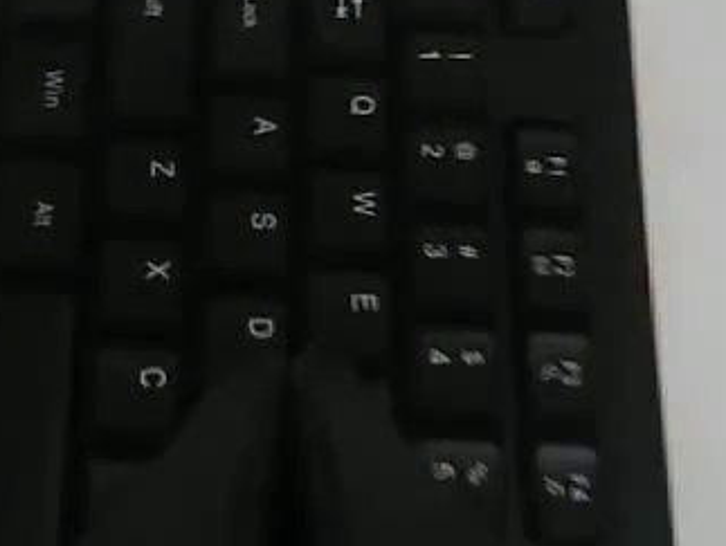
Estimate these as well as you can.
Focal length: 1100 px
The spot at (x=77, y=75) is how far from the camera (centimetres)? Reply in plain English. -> The spot at (x=77, y=75) lies at roughly 20.4 cm from the camera.
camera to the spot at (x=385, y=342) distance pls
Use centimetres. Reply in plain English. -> Measured from the camera, the spot at (x=385, y=342) is 20.3 cm away.
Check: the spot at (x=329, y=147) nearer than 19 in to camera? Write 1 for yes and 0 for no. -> 1
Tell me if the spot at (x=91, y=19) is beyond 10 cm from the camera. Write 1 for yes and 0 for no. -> 1
